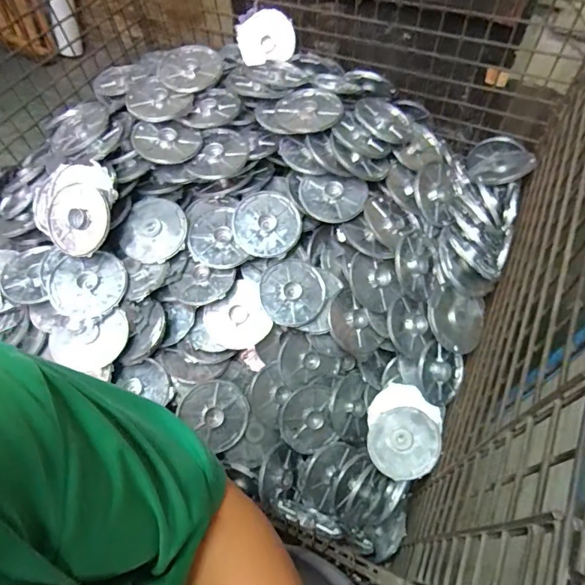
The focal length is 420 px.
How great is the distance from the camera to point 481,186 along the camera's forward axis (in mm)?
922

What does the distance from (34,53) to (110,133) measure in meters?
0.417

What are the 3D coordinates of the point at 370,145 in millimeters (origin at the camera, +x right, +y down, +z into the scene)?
(165, -309, 890)

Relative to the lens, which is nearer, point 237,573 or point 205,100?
point 237,573

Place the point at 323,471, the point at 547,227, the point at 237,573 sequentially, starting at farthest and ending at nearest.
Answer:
the point at 323,471 > the point at 547,227 > the point at 237,573

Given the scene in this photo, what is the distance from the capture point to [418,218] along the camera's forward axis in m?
0.913

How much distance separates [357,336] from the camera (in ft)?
2.846

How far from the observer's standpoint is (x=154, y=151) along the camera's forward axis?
0.869 m

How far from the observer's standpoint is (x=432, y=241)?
0.904 metres

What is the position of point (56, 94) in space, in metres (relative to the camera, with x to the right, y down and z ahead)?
(-0.614, -0.516, 1.097)

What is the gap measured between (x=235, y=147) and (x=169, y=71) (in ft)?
0.798

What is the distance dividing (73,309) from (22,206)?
29.7cm

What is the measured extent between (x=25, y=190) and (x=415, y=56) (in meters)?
0.959

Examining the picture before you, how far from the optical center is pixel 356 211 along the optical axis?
87.3 cm

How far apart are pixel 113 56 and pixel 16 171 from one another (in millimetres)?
475

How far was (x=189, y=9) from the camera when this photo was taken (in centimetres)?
121.4

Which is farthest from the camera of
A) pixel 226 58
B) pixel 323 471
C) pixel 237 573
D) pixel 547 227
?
pixel 226 58

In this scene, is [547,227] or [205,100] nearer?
[547,227]

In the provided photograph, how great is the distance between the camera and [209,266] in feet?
2.819

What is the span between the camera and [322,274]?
908mm

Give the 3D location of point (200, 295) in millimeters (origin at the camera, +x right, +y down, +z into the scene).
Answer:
(-187, 5, 857)

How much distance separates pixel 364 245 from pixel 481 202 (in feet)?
1.075
